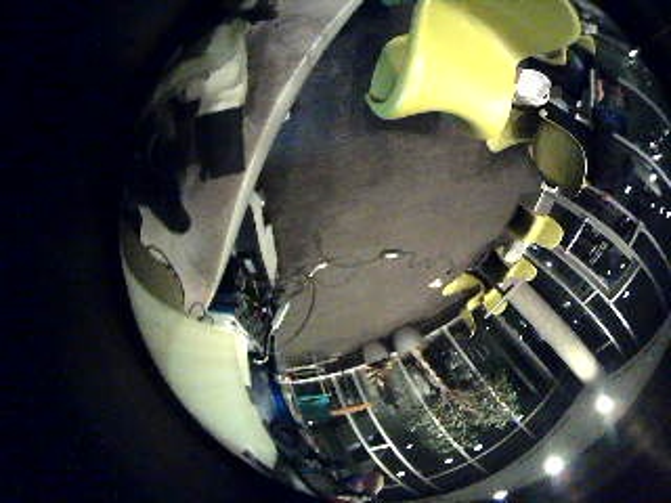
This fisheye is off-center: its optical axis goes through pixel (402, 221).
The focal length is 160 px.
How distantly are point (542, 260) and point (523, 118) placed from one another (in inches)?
126.06

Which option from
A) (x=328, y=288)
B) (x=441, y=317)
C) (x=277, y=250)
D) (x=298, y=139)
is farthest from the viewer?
(x=441, y=317)

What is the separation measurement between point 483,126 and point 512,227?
2.199m

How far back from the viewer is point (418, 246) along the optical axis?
142.0 centimetres

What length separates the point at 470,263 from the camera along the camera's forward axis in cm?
223.7

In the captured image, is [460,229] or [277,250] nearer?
[277,250]

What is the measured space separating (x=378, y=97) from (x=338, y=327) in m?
2.166

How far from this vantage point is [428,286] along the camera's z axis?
1.958 m

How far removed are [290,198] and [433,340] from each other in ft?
12.612

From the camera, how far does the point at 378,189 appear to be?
0.953m

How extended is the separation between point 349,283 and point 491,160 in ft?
5.571

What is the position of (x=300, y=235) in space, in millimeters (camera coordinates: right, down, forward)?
(-619, 87, 856)

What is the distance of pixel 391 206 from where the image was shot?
1.061m

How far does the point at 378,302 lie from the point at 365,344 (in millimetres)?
1405

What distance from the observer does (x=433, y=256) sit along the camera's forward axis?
1625 mm

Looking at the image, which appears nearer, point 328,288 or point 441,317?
point 328,288

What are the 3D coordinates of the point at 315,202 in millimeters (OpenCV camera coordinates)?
(-483, -107, 804)

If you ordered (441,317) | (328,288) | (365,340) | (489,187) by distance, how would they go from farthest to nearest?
(441,317) > (365,340) > (489,187) > (328,288)

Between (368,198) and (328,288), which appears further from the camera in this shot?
(328,288)

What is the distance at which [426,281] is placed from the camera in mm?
1865

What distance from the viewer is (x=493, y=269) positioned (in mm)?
2567

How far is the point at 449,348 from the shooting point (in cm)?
300.9

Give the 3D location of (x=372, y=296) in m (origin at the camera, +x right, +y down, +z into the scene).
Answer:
(-0.313, 0.774, 1.514)
